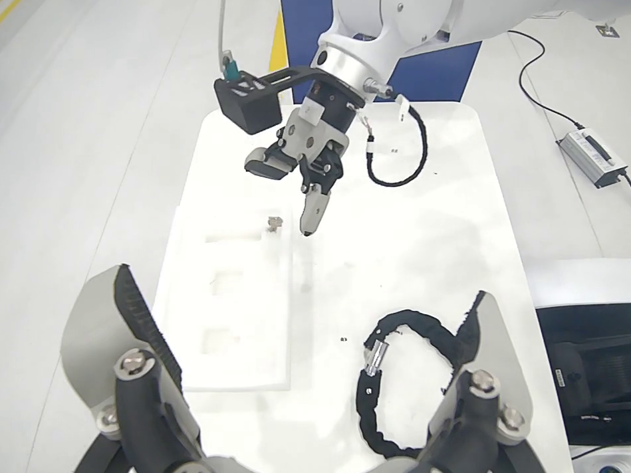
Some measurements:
### Can you estimate how long the grey power box is?
It comes to about 0.9 feet.

### Depth to the grey power box, please.
Depth: 4.2 feet.

